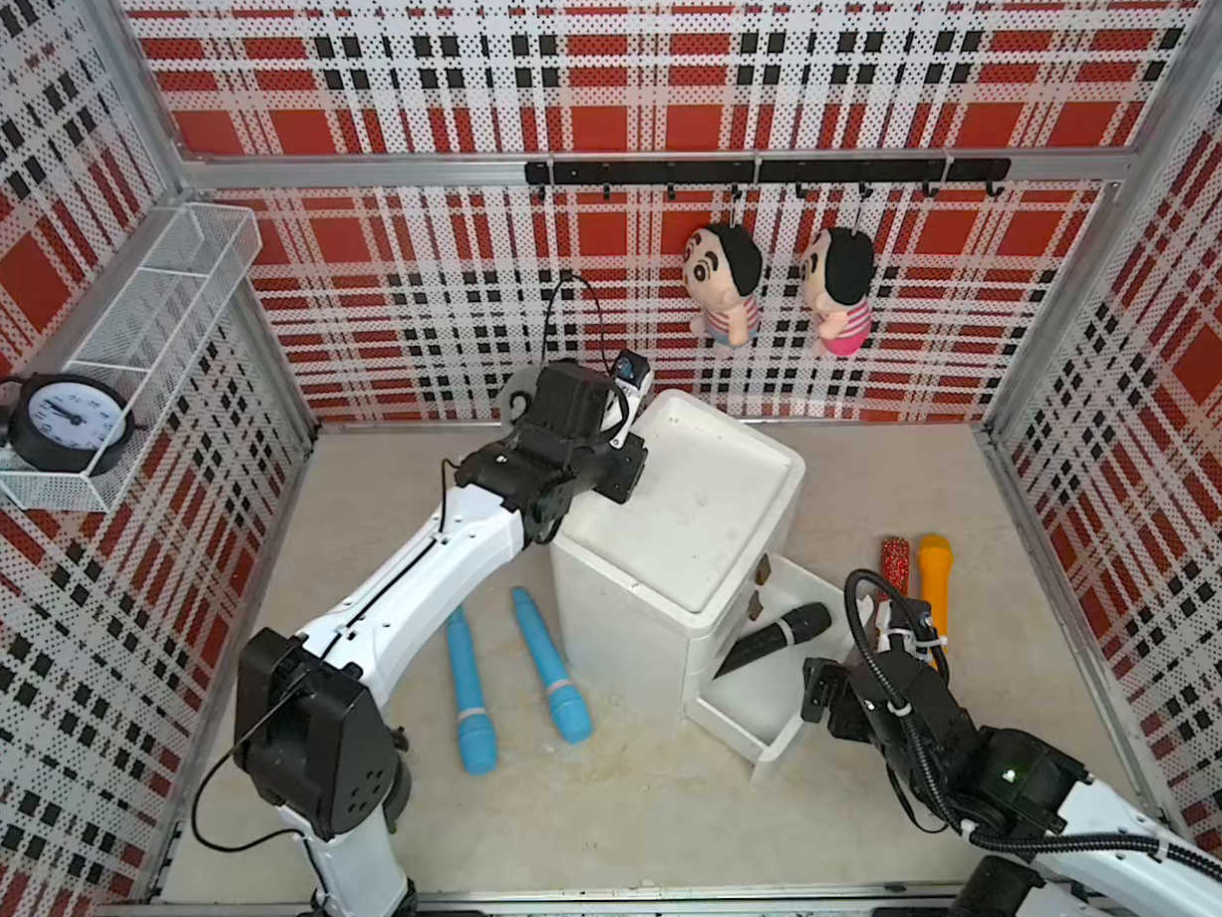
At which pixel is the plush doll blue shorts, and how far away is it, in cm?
(723, 268), 93.0 cm
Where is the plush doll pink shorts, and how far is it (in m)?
(839, 265), 0.944 m
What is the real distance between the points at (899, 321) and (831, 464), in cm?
41.8
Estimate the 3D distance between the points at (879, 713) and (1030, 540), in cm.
67.2
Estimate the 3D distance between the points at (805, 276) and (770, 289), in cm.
12.3
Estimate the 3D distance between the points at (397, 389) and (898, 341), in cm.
82.9
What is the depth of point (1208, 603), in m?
0.83
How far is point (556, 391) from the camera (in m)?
0.62
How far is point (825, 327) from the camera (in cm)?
100.1
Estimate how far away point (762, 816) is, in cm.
84.5
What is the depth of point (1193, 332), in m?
0.85
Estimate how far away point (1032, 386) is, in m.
1.16
